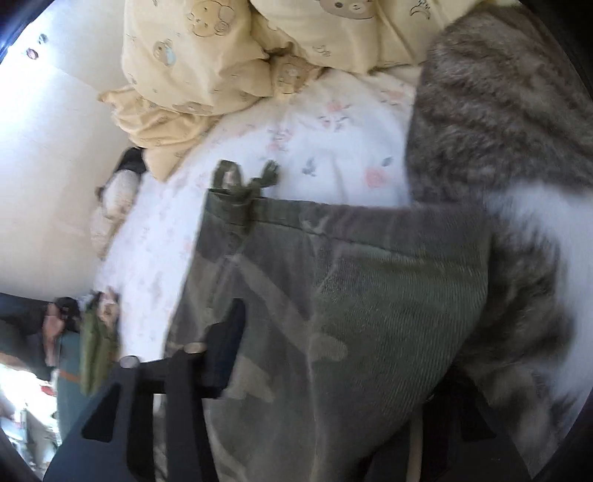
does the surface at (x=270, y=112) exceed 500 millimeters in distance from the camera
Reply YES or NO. NO
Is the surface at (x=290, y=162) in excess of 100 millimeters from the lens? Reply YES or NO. YES
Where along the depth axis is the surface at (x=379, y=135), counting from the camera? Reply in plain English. From where the picture was taken, the surface at (x=379, y=135) is about 143 millimeters away.
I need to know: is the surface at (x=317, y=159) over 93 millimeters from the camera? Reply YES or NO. YES
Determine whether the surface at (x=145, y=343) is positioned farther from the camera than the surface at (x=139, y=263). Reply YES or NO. NO
